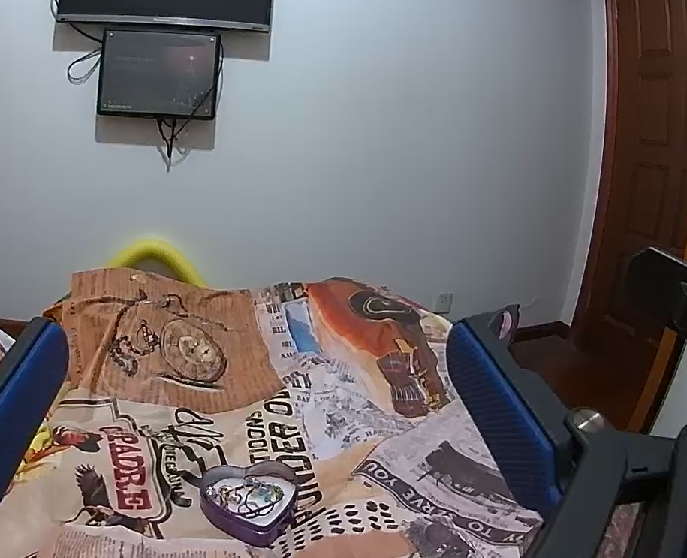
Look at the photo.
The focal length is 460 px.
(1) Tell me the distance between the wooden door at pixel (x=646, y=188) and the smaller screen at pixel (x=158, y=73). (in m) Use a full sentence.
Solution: The direct distance between the wooden door at pixel (x=646, y=188) and the smaller screen at pixel (x=158, y=73) works out to 2.10 m.
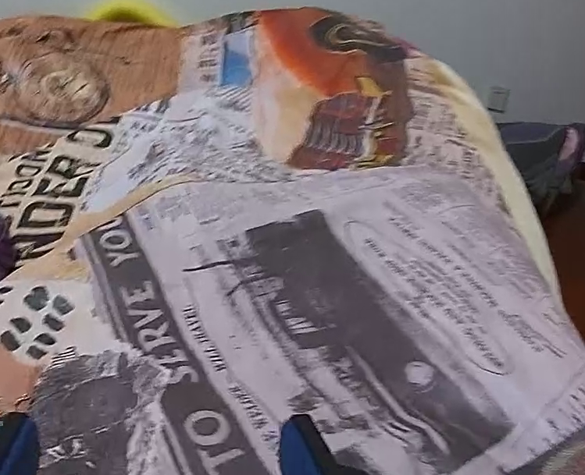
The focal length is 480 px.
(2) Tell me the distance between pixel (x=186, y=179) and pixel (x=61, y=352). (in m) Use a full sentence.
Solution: The direct distance between pixel (x=186, y=179) and pixel (x=61, y=352) works out to 0.15 m.
